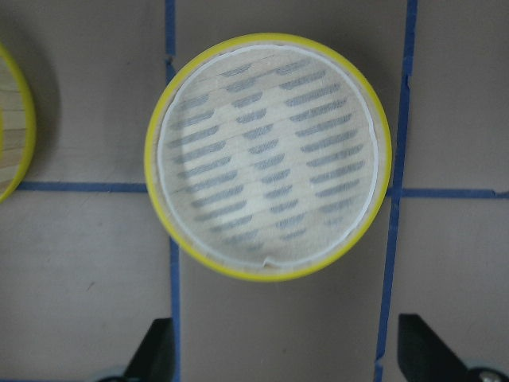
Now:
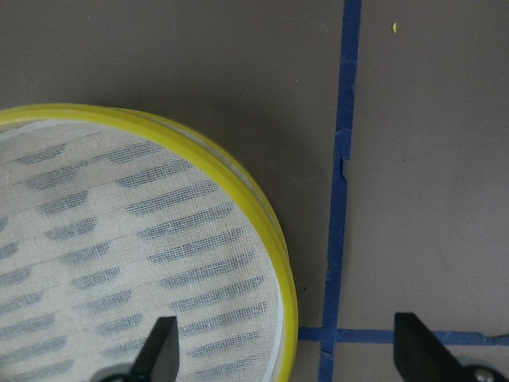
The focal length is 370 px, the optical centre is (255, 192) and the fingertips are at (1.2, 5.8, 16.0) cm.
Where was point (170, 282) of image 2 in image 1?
[308, 148]
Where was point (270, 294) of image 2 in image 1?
[367, 154]
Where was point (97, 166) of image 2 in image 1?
[269, 76]
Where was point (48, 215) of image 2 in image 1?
[239, 107]
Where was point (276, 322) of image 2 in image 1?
[371, 172]
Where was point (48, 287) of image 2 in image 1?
[235, 153]
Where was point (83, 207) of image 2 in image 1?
[260, 101]
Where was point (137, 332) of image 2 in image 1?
[287, 180]
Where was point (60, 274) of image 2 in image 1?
[243, 144]
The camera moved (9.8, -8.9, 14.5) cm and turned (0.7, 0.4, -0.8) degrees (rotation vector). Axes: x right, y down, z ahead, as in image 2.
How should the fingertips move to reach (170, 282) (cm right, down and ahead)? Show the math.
Same point in image 1: (308, 148)
Lens distortion: small
With the camera's turn undone = (308, 148) rotated by (-0.7, -0.4, 0.8) degrees = (306, 153)
Parallax in x = 306 - 170 = 136 px
Pixels from centre = 306 - 255 = 51 px
Depth = (focal length * move right - pixels from centre * move ahead) / parallax = (370 * 9.8 - 51 * 14.5) / 136 = (3626 - 739.5) / 136 = 2886.5 / 136 = 21.2 cm
Right of the camera = (x - centre x) * depth / focal length = (170 - 255) * 21.2 / 370 = -4.9 cm
Down from the camera = (y - centre y) * depth / focal length = (282 - 192) * 21.2 / 370 = 5.2 cm
Offset = (right, down, depth) - fingertips = (-4.9, 5.2, 21.2) - (1.2, 5.8, 16.0) = (-6.1, -0.6, 5.2) cm
Between the fingers? no
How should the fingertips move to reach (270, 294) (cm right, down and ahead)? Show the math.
Same point in image 1: (367, 154)
Lens distortion: small
With the camera's turn undone = (367, 154) rotated by (-0.7, -0.4, 0.8) degrees = (365, 160)
Parallax in y = 160 - 294 = -134 px
Pixels from centre = 160 - 192 = -32 px
Depth = (focal length * move down - pixels from centre * move ahead) / parallax = (370 * (-8.9) - (-32) * 14.5) / (-134) = (-3293 - (-464)) / (-134) = -2829 / (-134) = 21.1 cm
Right of the camera = (x - centre x) * depth / focal length = (270 - 255) * 21.1 / 370 = 0.9 cm
Down from the camera = (y - centre y) * depth / focal length = (294 - 192) * 21.1 / 370 = 5.8 cm
Offset = (right, down, depth) - fingertips = (0.9, 5.8, 21.1) - (1.2, 5.8, 16.0) = (-0.3, 0.0, 5.1) cm
Between the fingers? no
